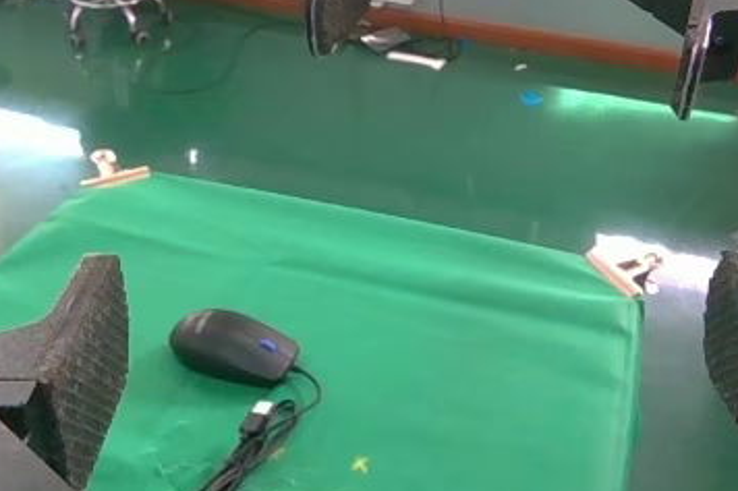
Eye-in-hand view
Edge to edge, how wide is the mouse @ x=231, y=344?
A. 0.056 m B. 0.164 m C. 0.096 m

A. 0.056 m

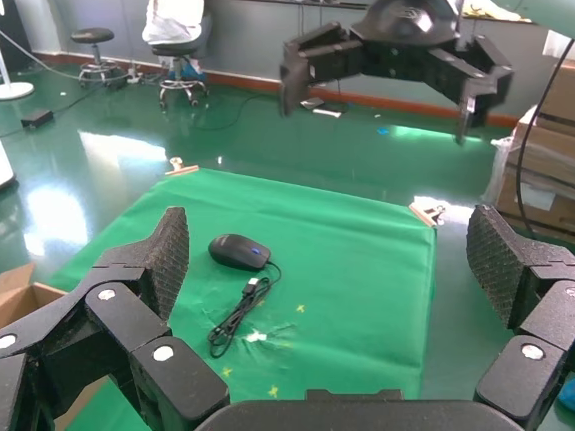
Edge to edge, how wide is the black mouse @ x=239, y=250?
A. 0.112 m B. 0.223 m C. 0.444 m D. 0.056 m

D. 0.056 m

